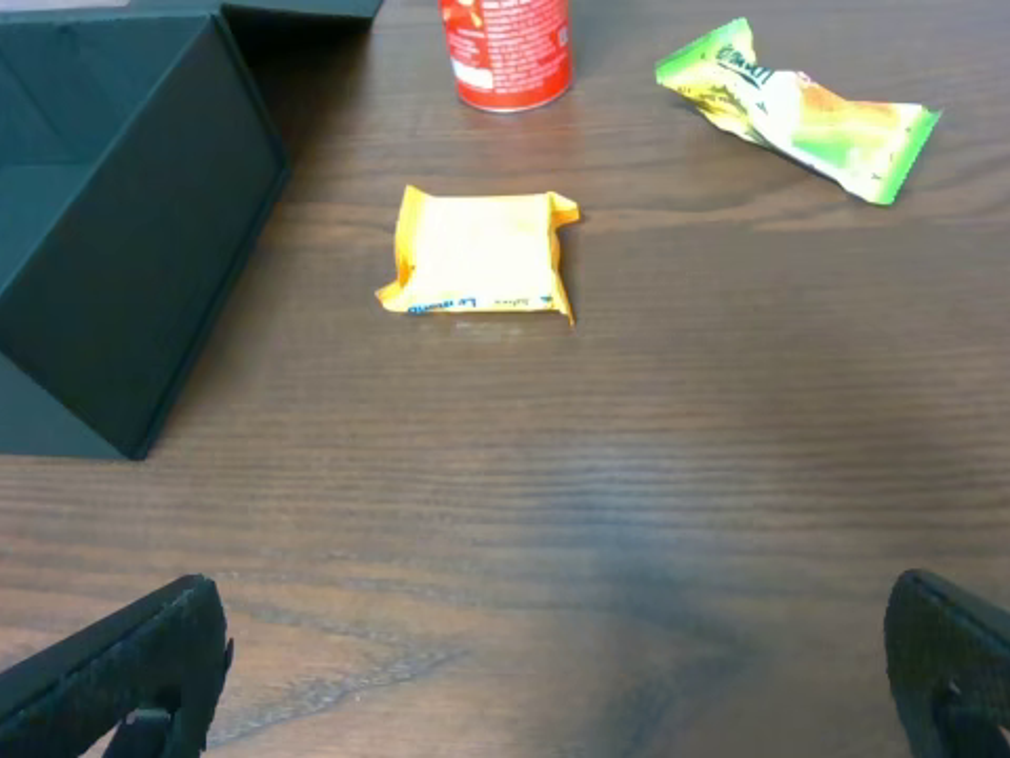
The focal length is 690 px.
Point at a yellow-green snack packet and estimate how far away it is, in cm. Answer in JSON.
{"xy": [857, 140], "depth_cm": 30.1}
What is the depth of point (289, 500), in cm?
24.0
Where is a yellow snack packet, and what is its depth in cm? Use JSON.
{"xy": [478, 249], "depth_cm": 27.7}
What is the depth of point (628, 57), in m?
0.393
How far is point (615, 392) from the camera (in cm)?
25.5
